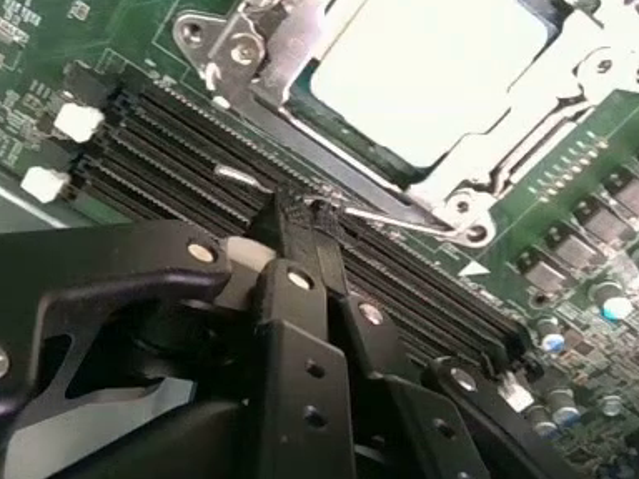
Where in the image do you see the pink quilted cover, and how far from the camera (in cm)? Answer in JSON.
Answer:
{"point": null, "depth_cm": null}
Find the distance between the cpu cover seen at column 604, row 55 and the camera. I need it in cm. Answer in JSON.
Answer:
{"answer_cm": 16.0}
